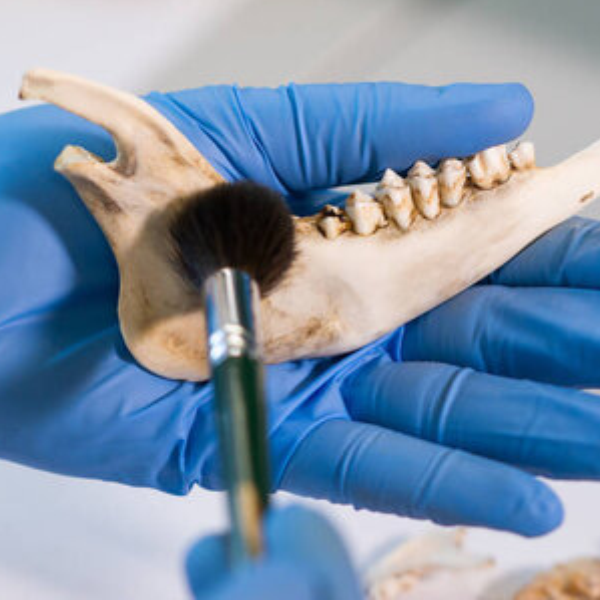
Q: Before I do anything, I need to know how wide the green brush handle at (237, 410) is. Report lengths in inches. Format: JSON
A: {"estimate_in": 0.4}
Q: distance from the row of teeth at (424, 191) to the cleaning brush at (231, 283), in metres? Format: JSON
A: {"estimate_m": 0.072}
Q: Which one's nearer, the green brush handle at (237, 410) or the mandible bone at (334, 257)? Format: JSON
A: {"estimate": "green brush handle"}
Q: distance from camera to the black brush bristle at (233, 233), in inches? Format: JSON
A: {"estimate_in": 19.6}
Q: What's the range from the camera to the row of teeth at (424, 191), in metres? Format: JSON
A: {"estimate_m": 0.548}
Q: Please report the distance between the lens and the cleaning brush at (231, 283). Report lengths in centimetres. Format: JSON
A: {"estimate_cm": 49.2}
